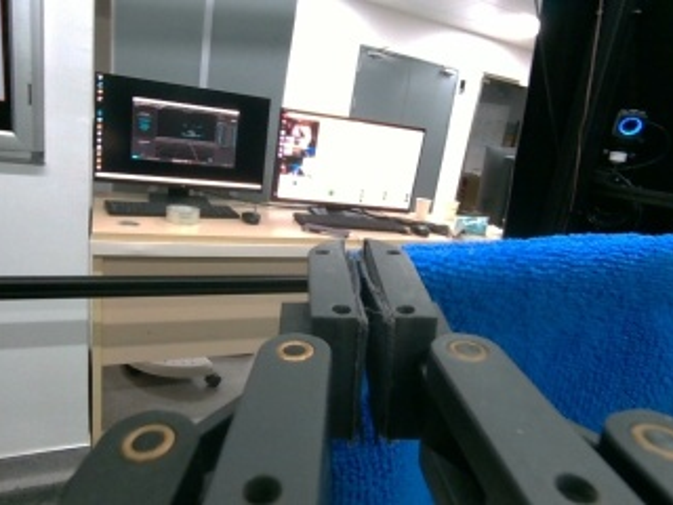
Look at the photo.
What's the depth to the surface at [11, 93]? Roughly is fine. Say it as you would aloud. ninety-six centimetres
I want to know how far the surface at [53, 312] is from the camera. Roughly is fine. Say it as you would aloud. one hundred fourteen centimetres
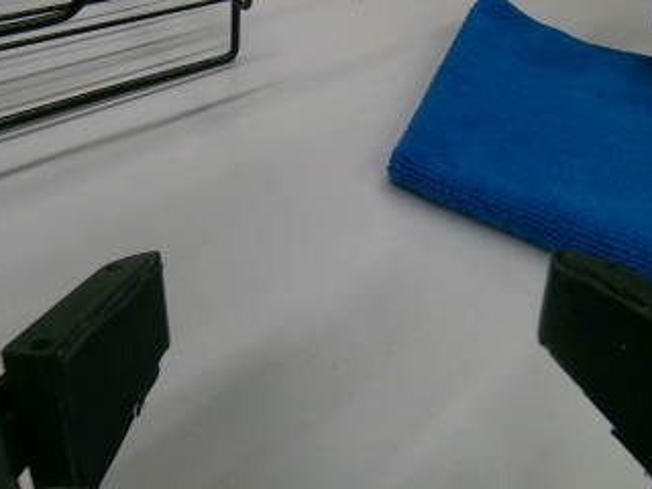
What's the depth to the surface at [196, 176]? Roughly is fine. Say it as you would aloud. seventeen centimetres
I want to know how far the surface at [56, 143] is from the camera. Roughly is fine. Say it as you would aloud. seventeen centimetres
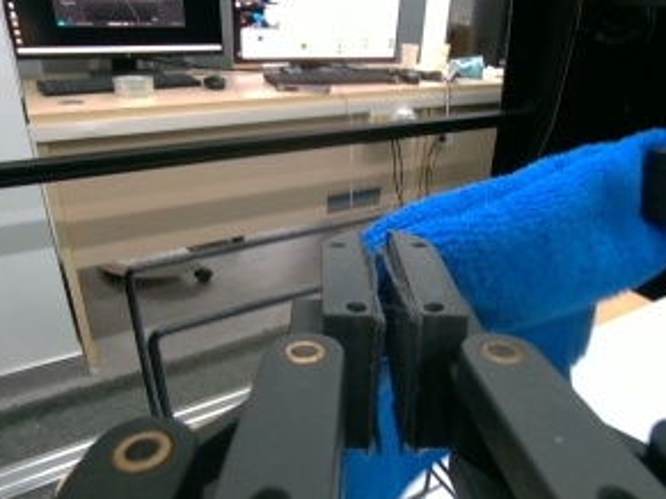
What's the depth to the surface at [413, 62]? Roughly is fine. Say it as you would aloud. one hundred ninety-three centimetres
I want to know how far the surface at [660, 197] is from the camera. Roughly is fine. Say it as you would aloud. fifteen centimetres
